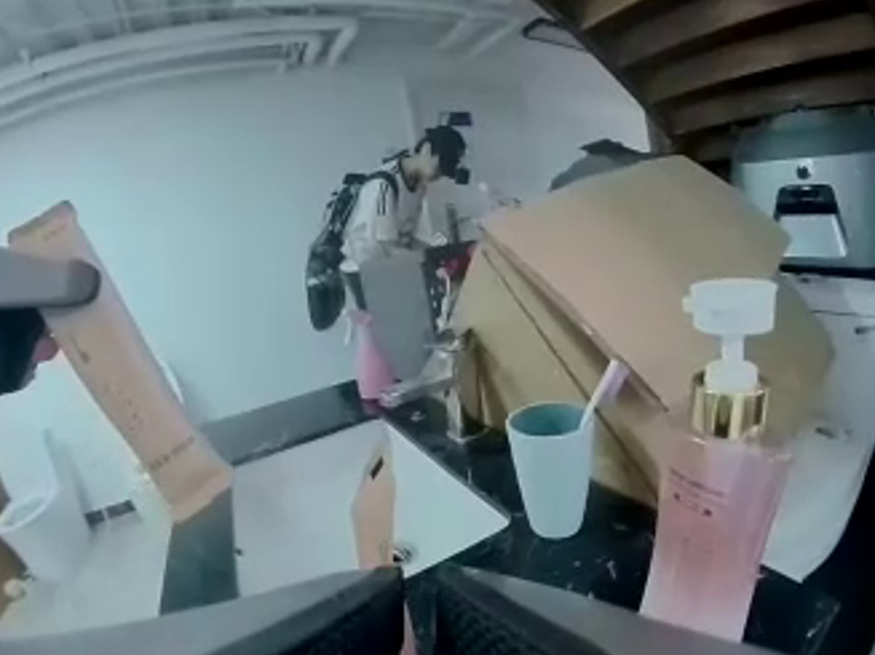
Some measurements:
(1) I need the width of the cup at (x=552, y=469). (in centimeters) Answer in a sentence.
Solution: Measured across, the cup at (x=552, y=469) comes to 6.5 cm.
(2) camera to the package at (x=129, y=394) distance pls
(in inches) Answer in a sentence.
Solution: The package at (x=129, y=394) lies at roughly 8.3 in from the camera.
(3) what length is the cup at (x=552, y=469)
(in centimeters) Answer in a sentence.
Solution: The longest measurement of the cup at (x=552, y=469) is around 13.6 cm.
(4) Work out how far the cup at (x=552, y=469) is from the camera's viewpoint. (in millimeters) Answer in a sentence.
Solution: In camera coordinates, the cup at (x=552, y=469) has a depth of 353 mm.
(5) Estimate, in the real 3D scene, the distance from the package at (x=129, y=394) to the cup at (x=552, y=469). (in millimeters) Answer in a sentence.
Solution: The straight-line distance between the package at (x=129, y=394) and the cup at (x=552, y=469) is 336 mm.
